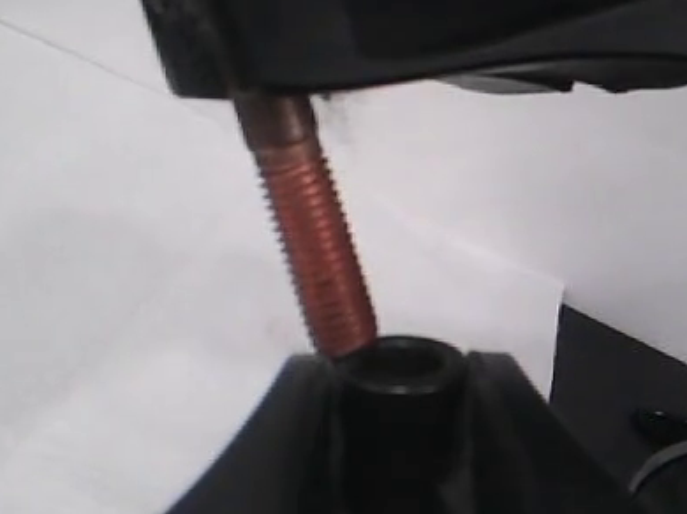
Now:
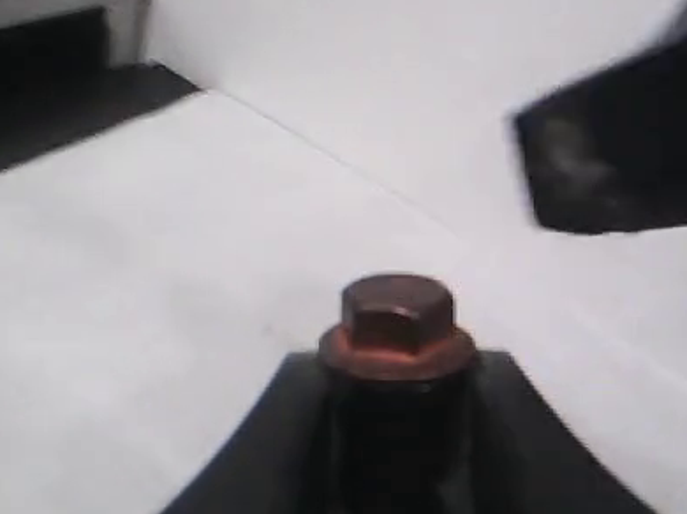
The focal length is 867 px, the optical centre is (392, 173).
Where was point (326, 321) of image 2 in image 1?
[129, 242]
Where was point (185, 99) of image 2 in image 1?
out of view
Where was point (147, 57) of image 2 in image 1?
out of view
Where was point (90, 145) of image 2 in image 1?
out of view
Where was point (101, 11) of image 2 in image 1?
out of view
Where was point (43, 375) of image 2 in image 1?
out of view
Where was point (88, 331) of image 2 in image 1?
out of view
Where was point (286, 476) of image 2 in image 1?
on the gripper
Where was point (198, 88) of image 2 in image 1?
out of view
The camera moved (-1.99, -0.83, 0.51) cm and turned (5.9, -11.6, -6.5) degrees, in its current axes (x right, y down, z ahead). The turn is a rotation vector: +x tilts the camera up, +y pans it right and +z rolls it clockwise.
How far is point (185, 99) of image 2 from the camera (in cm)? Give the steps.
Match in image 1: out of view, so can't triangulate
Depth ≈ 83.9 cm
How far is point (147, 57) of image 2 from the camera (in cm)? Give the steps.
Match in image 1: out of view, so can't triangulate
Depth ≈ 86.9 cm
